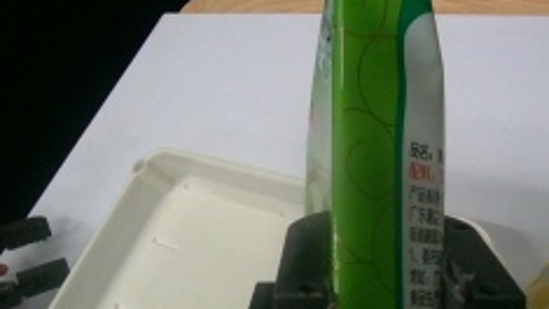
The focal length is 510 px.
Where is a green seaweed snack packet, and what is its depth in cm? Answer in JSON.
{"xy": [377, 108], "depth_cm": 7.9}
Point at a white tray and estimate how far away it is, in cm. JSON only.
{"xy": [183, 249], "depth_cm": 42.4}
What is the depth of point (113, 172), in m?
0.520
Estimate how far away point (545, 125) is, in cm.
33.3
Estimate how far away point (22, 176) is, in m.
0.786
